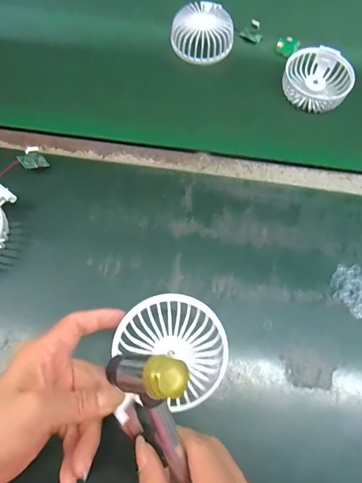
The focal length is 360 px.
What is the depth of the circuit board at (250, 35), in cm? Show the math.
Edges: (239, 32), (261, 39)
Actual size ≈ 3.4 cm
Apparent size = √((261 − 239)² + (39 − 32)²) = 23 px
Depth = focal length × actual size / apparent size = 360 × 3.4 / 23 = 53.2 cm
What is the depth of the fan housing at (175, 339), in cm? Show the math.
Edges: (132, 307), (217, 388)
Actual size ≈ 9.6 cm
Apparent size = √((217 − 132)² + (388 − 307)²) = 117 px
Depth = focal length × actual size / apparent size = 360 × 9.6 / 117 = 29.5 cm
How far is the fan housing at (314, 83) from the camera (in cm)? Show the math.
Edges: (281, 79), (355, 79)
Actual size ≈ 10.0 cm
Apparent size = 355 − 281 = 74 px
Depth = focal length × actual size / apparent size = 360 × 10.0 / 74 = 48.6 cm
